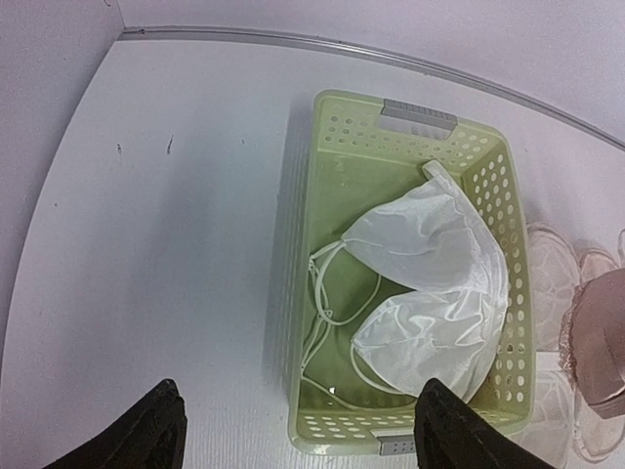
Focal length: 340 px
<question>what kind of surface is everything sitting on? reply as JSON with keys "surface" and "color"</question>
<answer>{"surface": "smooth, flat surface", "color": "white"}</answer>
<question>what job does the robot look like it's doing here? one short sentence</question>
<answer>It seems to be sorting or packing soft fabric items, possibly underwear, using a basket.</answer>
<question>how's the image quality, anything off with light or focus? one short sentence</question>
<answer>The lighting is fairly even with soft shadows, and the picture is a bit soft but clear enough to make things out.</answer>
<question>Which is the more faraway one, the basket near 342,107 or the point at 518,37?</question>
<answer>point at 518,37</answer>
<question>quick q: the point at 523,40 farther from cam than the point at 179,251? True or false?</question>
<answer>True</answer>
<question>I want to know how far the point at 560,362 is from the camera. [cm] Just the number.</question>
<answer>30.0</answer>
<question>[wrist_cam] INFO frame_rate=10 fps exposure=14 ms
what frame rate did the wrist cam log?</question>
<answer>10 fps</answer>
